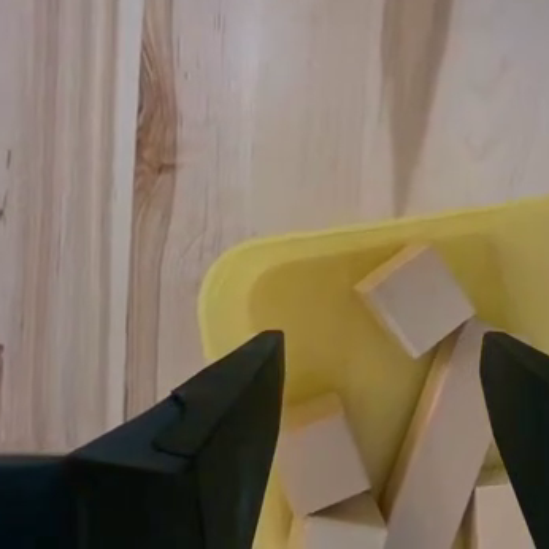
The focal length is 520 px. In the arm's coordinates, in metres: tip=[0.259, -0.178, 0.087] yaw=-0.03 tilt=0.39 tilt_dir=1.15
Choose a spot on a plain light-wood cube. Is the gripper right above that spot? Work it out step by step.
Plain light-wood cube: at (497, 524)
Spot straight below the gripper: (334, 318)
Error right in the image: about 0.062 m
Error up in the image: about -0.082 m
Image right, in the arm's axes = (cos(yaw), sin(yaw)) = (cos(-0.03), sin(-0.03)) = (1.000, -0.030)
Image up, in the arm's axes = (-sin(yaw), cos(yaw)) = (0.030, 1.000)
Move = error right * image right + error up * image up = 0.062 * (1.000, -0.030) + (-0.082) * (0.030, 1.000) = (0.060, -0.084) m
Target = tip + move = (0.259, -0.178) + (0.060, -0.084) = (0.319, -0.262) m
Distance to move = sqrt(0.060^2 + (-0.084)^2) = 0.103 m
Lined up (within 0.02 m)? 0.103 >= 0.02, so no
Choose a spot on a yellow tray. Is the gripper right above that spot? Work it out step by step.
Yellow tray: at (533, 292)
Spot straight below the gripper: (334, 318)
Error right in the image: about 0.076 m
Error up in the image: about 0.009 m
Image right, in the arm's axes = (cos(yaw), sin(yaw)) = (cos(-0.03), sin(-0.03)) = (1.000, -0.030)
Image up, in the arm's axes = (-sin(yaw), cos(yaw)) = (0.030, 1.000)
Move = error right * image right + error up * image up = 0.076 * (1.000, -0.030) + 0.009 * (0.030, 1.000) = (0.076, 0.007) m
Target = tip + move = (0.259, -0.178) + (0.076, 0.007) = (0.335, -0.171) m
Distance to move = sqrt(0.076^2 + 0.007^2) = 0.076 m
Lined up (within 0.02 m)? 0.076 >= 0.02, so no
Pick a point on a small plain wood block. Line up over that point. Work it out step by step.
Small plain wood block: at (346, 525)
Spot straight below the gripper: (334, 318)
Error right in the image: about 0.000 m
Error up in the image: about -0.070 m
Image right, in the arm's axes = (cos(yaw), sin(yaw)) = (cos(-0.03), sin(-0.03)) = (1.000, -0.030)
Image up, in the arm's axes = (-sin(yaw), cos(yaw)) = (0.030, 1.000)
Move = error right * image right + error up * image up = 0.000 * (1.000, -0.030) + (-0.070) * (0.030, 1.000) = (-0.002, -0.070) m
Target = tip + move = (0.259, -0.178) + (-0.002, -0.070) = (0.257, -0.248) m
Distance to move = sqrt((-0.002)^2 + (-0.070)^2) = 0.070 m
Lined up before moving (within 0.02 m)? 0.070 >= 0.02, so no
